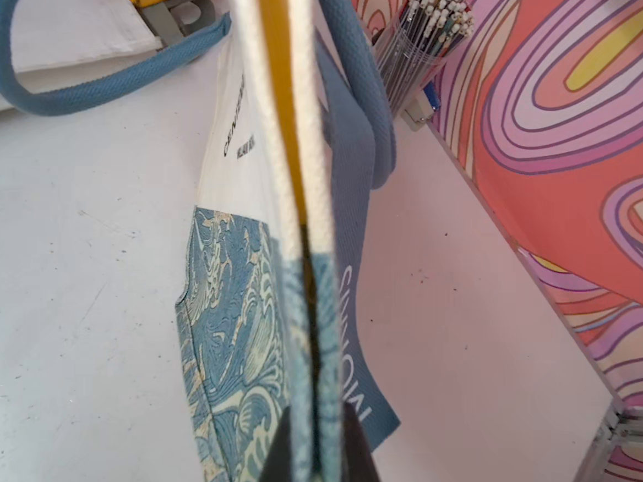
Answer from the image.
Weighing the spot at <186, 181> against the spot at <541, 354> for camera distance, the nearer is the spot at <186, 181>.
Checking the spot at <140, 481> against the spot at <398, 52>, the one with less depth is the spot at <140, 481>.
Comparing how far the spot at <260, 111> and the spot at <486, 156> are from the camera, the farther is the spot at <486, 156>.
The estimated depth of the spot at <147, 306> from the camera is 14.5 inches.
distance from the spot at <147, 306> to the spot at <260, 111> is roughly 13.9 inches
